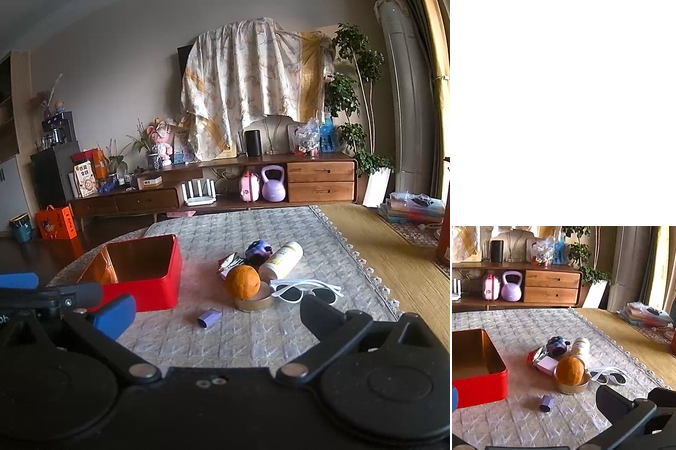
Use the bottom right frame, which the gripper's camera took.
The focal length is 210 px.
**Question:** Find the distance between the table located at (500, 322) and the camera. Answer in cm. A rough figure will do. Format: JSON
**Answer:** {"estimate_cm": 67}

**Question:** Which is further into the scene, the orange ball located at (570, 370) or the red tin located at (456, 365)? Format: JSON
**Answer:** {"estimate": "red tin"}

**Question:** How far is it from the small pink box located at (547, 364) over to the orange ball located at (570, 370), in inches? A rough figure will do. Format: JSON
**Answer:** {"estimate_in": 4}

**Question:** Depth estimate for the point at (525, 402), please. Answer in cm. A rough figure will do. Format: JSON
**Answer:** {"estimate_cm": 38}

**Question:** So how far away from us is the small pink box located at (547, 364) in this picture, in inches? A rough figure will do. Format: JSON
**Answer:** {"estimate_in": 18}

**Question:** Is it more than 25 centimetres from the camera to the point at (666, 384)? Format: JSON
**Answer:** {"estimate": true}

